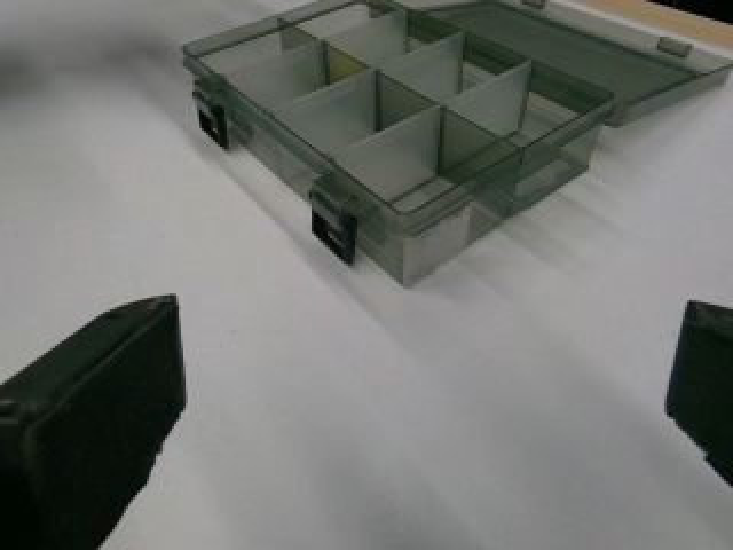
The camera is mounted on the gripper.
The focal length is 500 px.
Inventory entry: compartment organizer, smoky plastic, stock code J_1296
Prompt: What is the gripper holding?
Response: Nothing

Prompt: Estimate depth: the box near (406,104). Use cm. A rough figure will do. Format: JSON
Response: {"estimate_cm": 25}

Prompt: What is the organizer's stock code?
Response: The stock code is J_1296.

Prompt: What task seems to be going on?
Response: Approaching a plastic organizer

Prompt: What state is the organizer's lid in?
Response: Open

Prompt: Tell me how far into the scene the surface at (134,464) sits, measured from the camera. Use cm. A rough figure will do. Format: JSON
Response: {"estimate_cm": 8}

